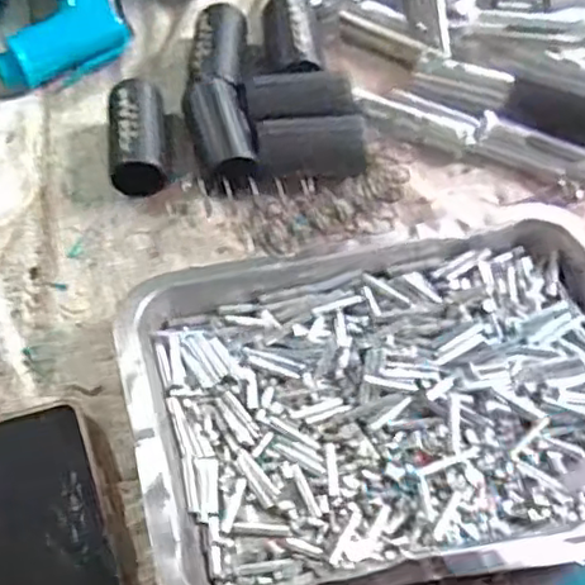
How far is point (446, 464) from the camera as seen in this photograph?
1.185ft

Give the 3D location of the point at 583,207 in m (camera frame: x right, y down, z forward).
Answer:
(0.167, -0.048, 0.465)

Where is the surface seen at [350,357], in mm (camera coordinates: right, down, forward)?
(29, 34, 384)

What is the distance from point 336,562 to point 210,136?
24.1 centimetres

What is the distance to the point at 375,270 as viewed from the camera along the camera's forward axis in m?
0.409

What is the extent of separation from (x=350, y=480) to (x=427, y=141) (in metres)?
0.213

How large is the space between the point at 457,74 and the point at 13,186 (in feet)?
0.901

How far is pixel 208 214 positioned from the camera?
43.8 cm

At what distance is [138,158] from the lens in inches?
16.69

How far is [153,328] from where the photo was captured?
382 millimetres

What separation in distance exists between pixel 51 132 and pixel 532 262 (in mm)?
293

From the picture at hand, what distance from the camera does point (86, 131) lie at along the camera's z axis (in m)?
0.463

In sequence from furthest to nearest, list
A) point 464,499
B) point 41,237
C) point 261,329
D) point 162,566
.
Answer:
point 41,237 → point 261,329 → point 464,499 → point 162,566

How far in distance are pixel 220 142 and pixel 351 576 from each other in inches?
9.59

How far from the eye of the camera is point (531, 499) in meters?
0.356

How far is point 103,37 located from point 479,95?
23.3 centimetres

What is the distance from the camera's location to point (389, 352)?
0.386m

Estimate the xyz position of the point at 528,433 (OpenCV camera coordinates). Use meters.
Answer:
(0.115, 0.070, 0.374)

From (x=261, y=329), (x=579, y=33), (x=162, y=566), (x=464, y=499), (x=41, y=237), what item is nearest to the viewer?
(x=162, y=566)

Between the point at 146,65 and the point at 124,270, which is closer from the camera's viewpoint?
the point at 124,270

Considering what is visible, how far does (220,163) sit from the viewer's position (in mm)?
425

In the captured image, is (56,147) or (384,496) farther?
(56,147)

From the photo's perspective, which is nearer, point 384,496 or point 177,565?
point 177,565
